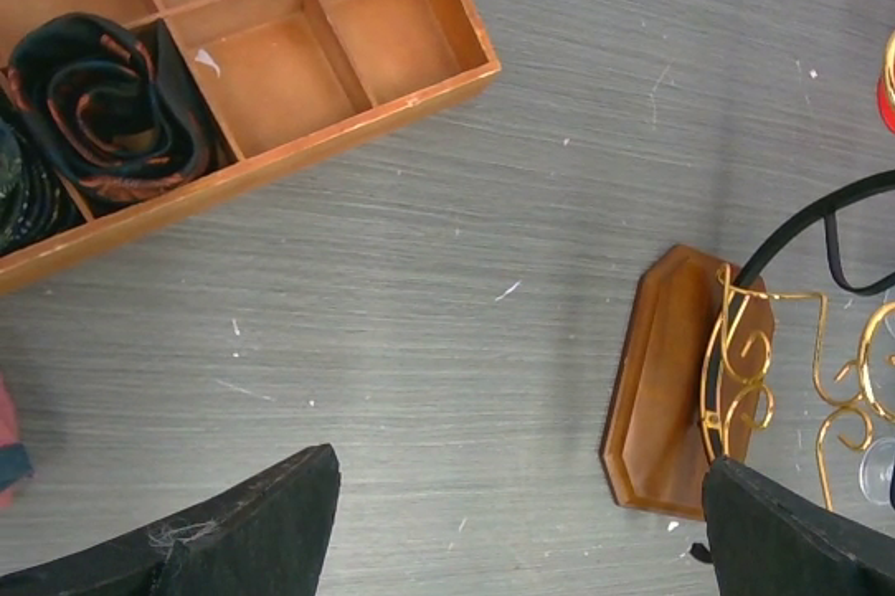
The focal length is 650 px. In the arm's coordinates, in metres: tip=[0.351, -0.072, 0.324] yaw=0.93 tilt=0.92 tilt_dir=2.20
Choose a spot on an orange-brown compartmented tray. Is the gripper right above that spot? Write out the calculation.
Orange-brown compartmented tray: pixel (306, 75)
Where the gripper would land: (351, 406)
Gap right in the picture: about -0.033 m
Gap up in the picture: about 0.213 m
Picture right, in the arm's axes = (cos(yaw), sin(yaw)) = (cos(0.93), sin(0.93)) = (0.598, 0.802)
Picture up, in the arm's axes = (-sin(yaw), cos(yaw)) = (-0.802, 0.598)
Move = gap right * picture right + gap up * picture up = -0.033 * (0.598, 0.802) + 0.213 * (-0.802, 0.598) = (-0.191, 0.101) m
Goal = tip + move = (0.351, -0.072) + (-0.191, 0.101) = (0.160, 0.029) m
Length of the move = sqrt((-0.191)^2 + 0.101^2) = 0.216 m
Lined up (within 0.02 m)? 0.216 >= 0.02, so no
